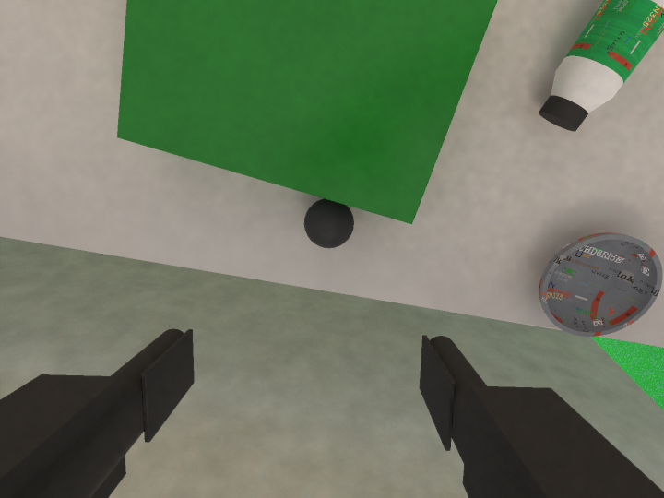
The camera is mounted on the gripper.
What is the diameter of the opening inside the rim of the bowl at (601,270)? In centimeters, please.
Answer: 8.9 centimeters.
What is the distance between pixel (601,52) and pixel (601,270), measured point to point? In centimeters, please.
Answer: 18.8 centimeters.
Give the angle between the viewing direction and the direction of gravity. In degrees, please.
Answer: 21°.
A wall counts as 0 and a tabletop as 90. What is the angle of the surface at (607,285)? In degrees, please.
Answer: 90°.
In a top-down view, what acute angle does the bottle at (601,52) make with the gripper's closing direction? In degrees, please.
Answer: 63°.
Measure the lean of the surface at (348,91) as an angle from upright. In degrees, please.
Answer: 90°.
